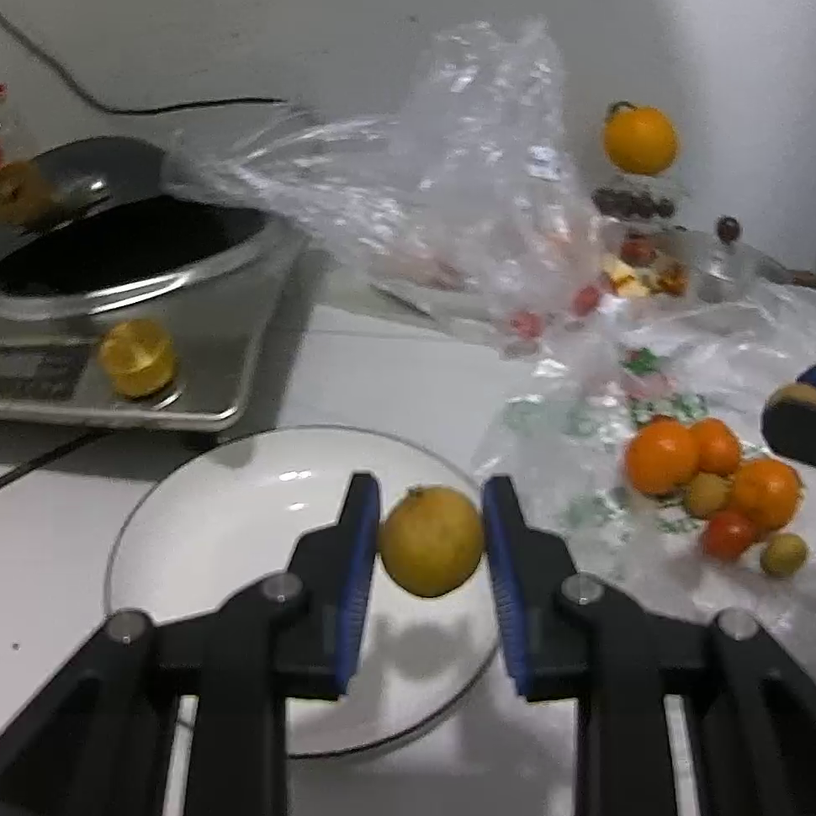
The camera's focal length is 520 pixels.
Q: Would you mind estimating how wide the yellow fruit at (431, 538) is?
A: To grasp the yellow fruit at (431, 538), the gripper must open about 2.3 cm.
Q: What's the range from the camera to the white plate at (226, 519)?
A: From the viewpoint of this photo, the white plate at (226, 519) is 24.2 cm away.
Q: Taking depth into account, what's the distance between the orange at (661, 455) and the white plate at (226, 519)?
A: Measured point to point, the orange at (661, 455) and the white plate at (226, 519) are 23.4 cm apart.
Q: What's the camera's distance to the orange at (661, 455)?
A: The camera sees the orange at (661, 455) at a depth of 25.8 cm.
